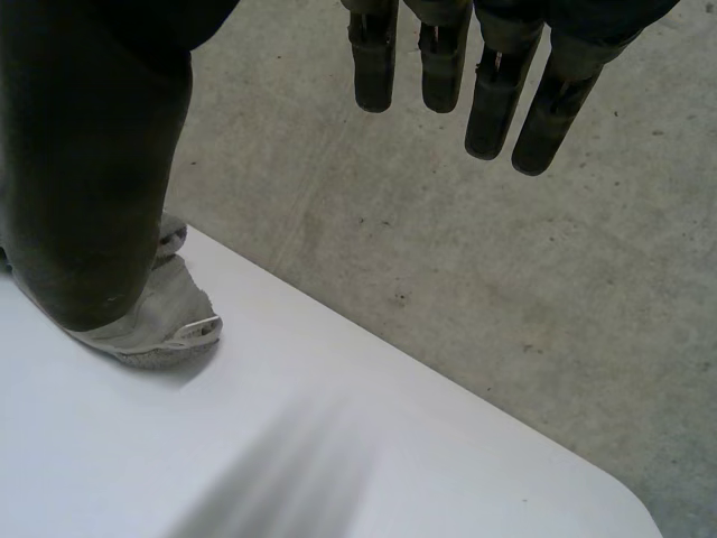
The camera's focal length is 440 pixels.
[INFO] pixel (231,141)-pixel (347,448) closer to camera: Pixel (347,448)
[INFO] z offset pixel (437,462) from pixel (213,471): 14.7 centimeters
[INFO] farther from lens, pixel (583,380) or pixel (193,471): Pixel (583,380)
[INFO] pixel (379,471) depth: 40.1 centimeters
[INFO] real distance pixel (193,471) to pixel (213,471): 1.5 centimeters
